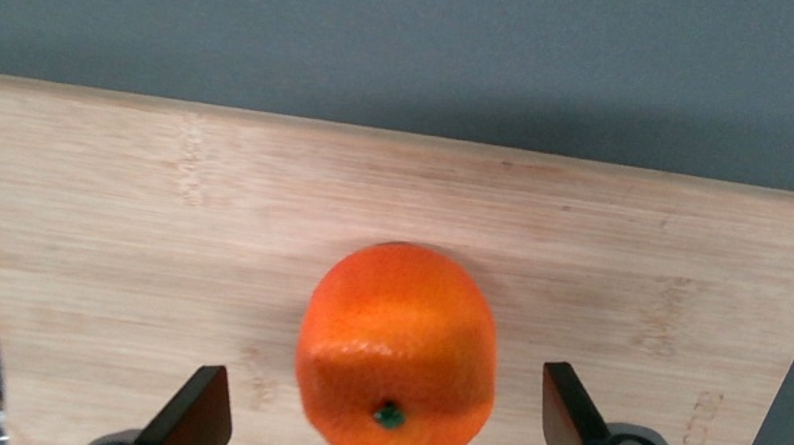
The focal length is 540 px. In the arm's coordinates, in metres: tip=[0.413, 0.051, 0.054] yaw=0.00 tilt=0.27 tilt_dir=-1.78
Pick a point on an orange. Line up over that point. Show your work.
Orange: pixel (397, 356)
Where the gripper would land: (388, 398)
Gap right in the picture ≈ 0.004 m
Gap up in the picture ≈ 0.018 m
Picture right, in the arm's axes = (cos(yaw), sin(yaw)) = (cos(0.00), sin(0.00)) = (1.000, 0.000)
Picture up, in the arm's axes = (-sin(yaw), cos(yaw)) = (0.000, 1.000)
Move = gap right * picture right + gap up * picture up = 0.004 * (1.000, 0.000) + 0.018 * (0.000, 1.000) = (0.004, 0.018) m
New position = tip + move = (0.413, 0.051) + (0.004, 0.018) = (0.417, 0.069) m
Length of the move = sqrt(0.004^2 + 0.018^2) = 0.018 m
Already lined up (within 0.02 m)? 0.018 < 0.02, so yes
